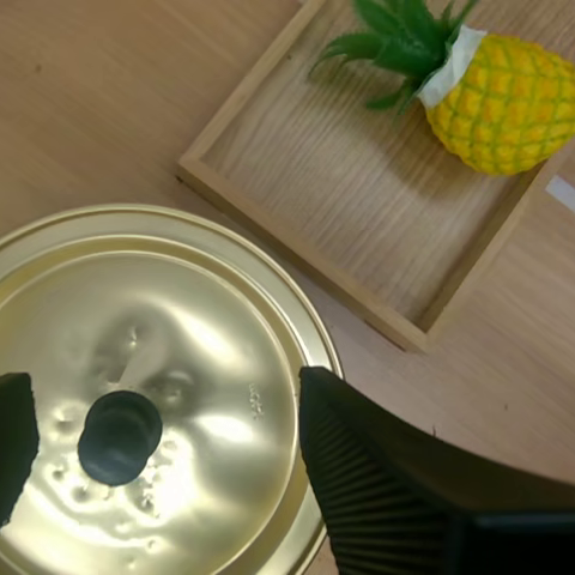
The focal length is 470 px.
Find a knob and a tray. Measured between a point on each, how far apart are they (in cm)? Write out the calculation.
Knob: pixel (117, 436), depth ≈ 14.5 cm
Tray: pixel (298, 258), depth ≈ 23.7 cm
Gap in the image plane ≈ 9.4 cm
Depth gap = 23.7 − 14.5 = 9.2 cm
Straight-line distance = √(gap in the image plane² + depth gap²) = √(9.4² + 9.2²) = 13.2 cm
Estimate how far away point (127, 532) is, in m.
0.17
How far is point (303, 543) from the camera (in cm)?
17.2
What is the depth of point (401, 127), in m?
0.26
